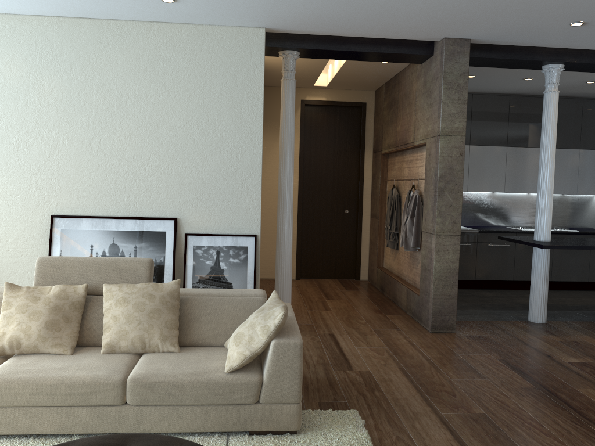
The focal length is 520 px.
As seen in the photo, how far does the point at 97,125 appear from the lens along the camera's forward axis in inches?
193

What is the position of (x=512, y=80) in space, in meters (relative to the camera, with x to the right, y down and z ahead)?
(2.93, -1.94, 7.01)

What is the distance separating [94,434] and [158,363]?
1.69ft

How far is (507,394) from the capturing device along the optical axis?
3.77m

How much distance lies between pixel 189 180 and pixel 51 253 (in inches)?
57.6

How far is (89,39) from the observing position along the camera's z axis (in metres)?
4.85

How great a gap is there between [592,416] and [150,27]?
483 centimetres

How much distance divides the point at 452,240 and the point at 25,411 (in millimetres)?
4027

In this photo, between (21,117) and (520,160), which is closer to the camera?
(21,117)

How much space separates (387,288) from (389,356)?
256cm

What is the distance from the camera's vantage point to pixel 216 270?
503 centimetres

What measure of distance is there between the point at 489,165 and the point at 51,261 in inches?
259

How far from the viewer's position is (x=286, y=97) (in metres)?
5.46

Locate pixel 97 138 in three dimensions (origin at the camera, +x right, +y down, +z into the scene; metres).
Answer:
(-1.91, -0.81, 4.92)

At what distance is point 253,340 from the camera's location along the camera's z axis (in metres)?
3.04

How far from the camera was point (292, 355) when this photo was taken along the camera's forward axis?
9.76ft

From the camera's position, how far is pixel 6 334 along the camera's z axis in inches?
125

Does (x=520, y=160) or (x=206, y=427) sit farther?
(x=520, y=160)

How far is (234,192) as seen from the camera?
507 centimetres

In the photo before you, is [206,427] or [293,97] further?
[293,97]

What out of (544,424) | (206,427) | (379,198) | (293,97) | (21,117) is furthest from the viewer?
(379,198)

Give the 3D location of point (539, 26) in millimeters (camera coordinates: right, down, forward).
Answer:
(2210, -1796, 4705)

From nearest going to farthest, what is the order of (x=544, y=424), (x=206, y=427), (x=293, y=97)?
(x=206, y=427)
(x=544, y=424)
(x=293, y=97)
